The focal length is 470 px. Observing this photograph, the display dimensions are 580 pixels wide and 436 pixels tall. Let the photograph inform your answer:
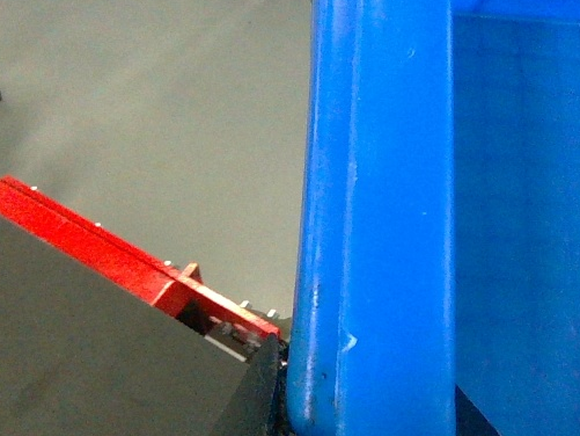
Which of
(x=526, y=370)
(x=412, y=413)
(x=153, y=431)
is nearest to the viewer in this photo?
(x=412, y=413)

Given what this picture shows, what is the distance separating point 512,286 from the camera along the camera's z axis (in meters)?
0.223

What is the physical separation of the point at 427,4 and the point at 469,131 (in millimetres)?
192

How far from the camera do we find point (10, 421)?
13.20 inches

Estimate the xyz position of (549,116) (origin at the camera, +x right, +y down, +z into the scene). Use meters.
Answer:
(0.138, -0.054, 0.247)

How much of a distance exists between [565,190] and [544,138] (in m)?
0.030

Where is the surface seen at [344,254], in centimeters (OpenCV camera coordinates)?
(0.8, 0.5, 6.5)

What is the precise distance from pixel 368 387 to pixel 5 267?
1.411 feet

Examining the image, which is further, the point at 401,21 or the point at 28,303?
the point at 28,303

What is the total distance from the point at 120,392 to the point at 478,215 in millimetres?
282

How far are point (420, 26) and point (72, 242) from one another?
0.441m

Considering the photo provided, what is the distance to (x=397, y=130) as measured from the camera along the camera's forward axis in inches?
2.65

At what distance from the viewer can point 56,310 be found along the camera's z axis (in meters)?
0.383

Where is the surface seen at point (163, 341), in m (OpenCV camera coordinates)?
(-0.099, 0.098, 0.368)

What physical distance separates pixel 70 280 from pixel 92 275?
0.018 metres

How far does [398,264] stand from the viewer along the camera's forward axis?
0.208 ft

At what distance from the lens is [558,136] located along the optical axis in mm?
244

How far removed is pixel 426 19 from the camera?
7.0 centimetres

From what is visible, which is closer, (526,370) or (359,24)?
(359,24)

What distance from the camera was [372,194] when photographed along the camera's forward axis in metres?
0.065

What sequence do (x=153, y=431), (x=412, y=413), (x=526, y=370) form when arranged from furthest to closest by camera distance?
(x=153, y=431) > (x=526, y=370) > (x=412, y=413)

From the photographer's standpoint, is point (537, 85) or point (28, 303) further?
point (28, 303)

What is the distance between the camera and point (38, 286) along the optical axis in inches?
15.55
